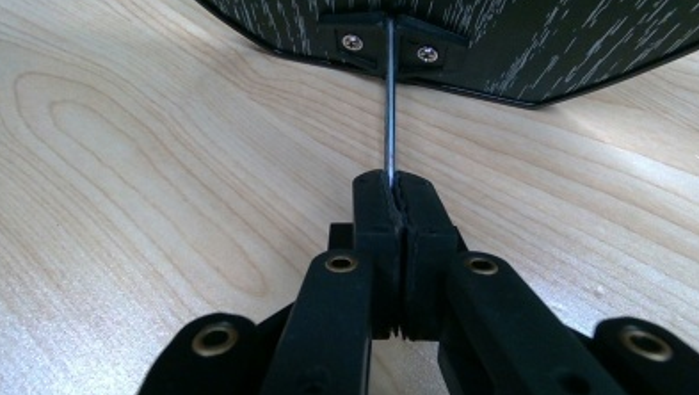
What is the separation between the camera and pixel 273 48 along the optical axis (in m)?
0.146

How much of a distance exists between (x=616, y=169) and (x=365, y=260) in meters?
0.104

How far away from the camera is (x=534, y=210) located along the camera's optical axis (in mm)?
118

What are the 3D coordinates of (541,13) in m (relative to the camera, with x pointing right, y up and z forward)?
(0.049, 0.047, 0.097)

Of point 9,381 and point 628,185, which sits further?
point 628,185

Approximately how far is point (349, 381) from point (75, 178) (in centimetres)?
11.5

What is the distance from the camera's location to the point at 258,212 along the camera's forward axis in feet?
0.380

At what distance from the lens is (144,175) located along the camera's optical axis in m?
0.122

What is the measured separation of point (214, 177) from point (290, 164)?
2.4 cm

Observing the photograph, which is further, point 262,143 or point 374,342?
point 262,143

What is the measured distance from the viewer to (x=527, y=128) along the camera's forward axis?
0.439ft

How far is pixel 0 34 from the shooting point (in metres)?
0.152

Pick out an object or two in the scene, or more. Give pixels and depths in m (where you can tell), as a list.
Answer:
- thin metal rod (388, 112)
- dark wood-grain board (441, 24): 0.094 m

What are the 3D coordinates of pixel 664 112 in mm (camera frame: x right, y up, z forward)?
(116, 31, 139)

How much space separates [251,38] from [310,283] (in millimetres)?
109

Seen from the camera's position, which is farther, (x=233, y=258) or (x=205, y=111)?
(x=205, y=111)

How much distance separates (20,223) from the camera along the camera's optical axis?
113 mm

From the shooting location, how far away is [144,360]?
9.5cm
